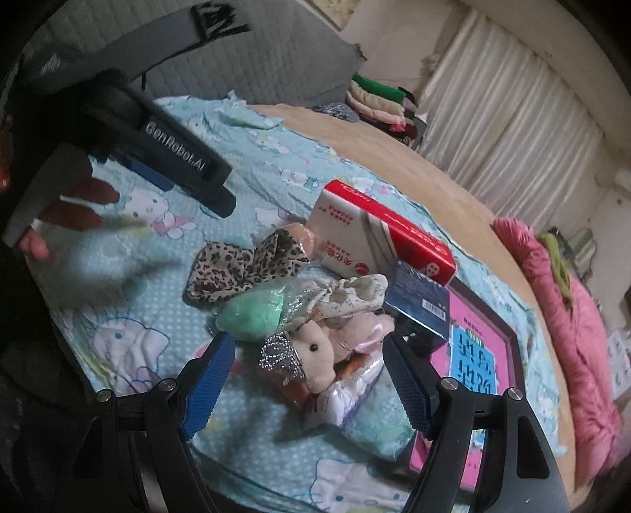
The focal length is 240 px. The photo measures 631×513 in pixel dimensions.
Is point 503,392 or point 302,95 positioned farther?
point 302,95

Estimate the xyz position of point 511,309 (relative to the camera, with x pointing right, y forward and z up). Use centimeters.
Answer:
(51.0, 46.0, -10.1)

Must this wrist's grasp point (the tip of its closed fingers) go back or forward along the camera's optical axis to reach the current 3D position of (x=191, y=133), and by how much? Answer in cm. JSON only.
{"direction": "back", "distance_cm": 4.2}

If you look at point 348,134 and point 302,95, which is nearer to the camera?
point 348,134

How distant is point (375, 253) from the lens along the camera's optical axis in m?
0.26

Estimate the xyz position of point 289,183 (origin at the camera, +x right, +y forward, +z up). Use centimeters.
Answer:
(-3.8, 39.9, 14.8)

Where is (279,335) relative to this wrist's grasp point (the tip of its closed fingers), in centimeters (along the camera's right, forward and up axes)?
(-2.1, 1.9, -0.4)

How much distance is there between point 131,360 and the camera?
0.14 metres

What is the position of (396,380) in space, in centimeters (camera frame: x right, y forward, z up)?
(3.7, 9.3, -4.7)

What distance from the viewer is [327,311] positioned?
16.9 centimetres

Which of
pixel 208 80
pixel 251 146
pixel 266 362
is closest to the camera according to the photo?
pixel 266 362

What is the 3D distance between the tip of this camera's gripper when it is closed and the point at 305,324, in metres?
0.02

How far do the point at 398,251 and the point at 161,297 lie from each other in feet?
0.77

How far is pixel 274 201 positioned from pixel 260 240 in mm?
113

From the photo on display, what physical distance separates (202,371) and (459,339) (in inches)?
13.05

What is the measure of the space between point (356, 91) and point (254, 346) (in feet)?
6.61

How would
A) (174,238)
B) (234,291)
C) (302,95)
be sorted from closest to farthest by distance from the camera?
1. (234,291)
2. (174,238)
3. (302,95)

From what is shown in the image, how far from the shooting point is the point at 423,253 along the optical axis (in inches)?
9.66

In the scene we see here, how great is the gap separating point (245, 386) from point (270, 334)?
1.75 inches

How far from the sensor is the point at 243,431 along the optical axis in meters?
0.14

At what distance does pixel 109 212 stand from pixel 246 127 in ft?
1.43

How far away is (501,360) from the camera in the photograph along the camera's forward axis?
11.71 inches

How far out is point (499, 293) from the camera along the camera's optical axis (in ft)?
1.59

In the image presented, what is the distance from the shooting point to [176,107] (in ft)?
1.36

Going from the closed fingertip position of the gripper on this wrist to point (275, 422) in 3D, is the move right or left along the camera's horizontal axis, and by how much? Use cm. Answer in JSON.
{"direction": "left", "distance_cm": 2.6}

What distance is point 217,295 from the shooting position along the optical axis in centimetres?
18.0

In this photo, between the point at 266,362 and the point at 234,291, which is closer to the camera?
the point at 266,362
